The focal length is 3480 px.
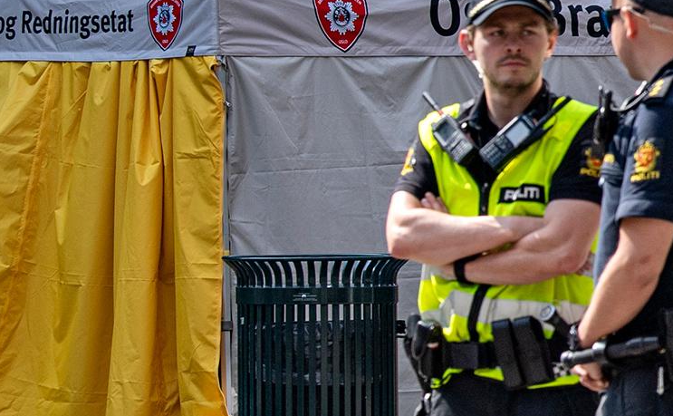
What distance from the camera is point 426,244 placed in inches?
363

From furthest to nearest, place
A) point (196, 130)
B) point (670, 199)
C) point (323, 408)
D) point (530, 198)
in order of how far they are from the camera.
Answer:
point (196, 130), point (323, 408), point (530, 198), point (670, 199)

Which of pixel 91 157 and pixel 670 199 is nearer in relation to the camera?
pixel 670 199

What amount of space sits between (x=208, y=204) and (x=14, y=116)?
162cm

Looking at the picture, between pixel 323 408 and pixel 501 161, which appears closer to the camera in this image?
pixel 501 161

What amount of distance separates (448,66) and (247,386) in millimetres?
6329

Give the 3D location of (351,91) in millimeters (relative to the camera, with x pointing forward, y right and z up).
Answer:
(22046, 98, 740)

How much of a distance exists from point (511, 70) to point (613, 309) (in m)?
1.56

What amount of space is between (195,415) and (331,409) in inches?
212

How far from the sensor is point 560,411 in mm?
8757

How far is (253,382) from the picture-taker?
16129 mm

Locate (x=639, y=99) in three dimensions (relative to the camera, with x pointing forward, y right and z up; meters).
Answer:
(7.95, 0.69, 0.25)

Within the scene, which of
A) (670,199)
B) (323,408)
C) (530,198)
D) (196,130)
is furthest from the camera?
(196,130)

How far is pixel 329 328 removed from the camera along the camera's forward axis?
16.0 metres

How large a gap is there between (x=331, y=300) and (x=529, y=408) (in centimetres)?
722

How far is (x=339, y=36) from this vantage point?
2180 cm

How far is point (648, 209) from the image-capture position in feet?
25.0

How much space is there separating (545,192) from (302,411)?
6761 millimetres

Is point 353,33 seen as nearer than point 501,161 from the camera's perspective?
No

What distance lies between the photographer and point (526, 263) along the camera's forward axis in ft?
29.3

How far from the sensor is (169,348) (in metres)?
21.8

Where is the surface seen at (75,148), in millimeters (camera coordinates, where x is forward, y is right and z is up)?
(22159, -1659, 380)

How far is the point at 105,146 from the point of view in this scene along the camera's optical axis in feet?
71.9
